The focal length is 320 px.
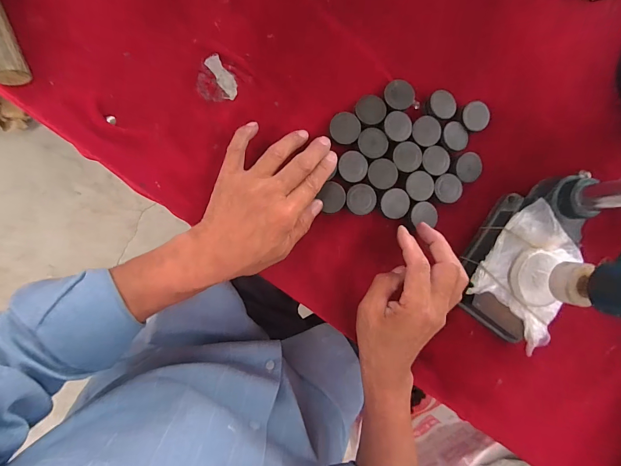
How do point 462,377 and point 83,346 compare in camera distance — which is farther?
point 462,377

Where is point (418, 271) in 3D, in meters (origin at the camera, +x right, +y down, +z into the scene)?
(0.097, 0.035, 0.287)

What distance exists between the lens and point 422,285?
283mm

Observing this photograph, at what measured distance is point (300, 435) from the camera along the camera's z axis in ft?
1.199

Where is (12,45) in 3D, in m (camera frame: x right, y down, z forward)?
(-0.264, -0.166, 0.282)

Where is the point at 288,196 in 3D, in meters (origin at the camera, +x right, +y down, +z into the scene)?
(-0.020, -0.033, 0.293)

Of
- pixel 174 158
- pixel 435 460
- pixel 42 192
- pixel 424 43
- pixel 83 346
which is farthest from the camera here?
pixel 42 192

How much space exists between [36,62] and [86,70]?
40 millimetres

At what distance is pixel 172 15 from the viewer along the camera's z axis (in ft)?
1.074

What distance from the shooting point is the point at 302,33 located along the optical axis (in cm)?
34.7

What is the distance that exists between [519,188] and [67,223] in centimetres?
112.2

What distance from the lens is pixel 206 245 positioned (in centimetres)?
28.4

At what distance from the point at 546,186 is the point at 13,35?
1.888 ft

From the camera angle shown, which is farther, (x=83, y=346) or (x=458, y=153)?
(x=458, y=153)

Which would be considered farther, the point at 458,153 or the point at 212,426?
the point at 458,153

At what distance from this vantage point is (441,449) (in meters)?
0.617

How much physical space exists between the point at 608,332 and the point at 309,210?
420 millimetres

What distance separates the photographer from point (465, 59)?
0.368 metres

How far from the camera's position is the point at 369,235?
0.343m

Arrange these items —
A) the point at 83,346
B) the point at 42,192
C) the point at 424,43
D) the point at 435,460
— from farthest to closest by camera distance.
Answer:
the point at 42,192 → the point at 435,460 → the point at 424,43 → the point at 83,346

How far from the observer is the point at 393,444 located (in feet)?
0.987

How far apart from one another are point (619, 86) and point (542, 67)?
0.362 feet

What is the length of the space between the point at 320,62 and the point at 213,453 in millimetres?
392
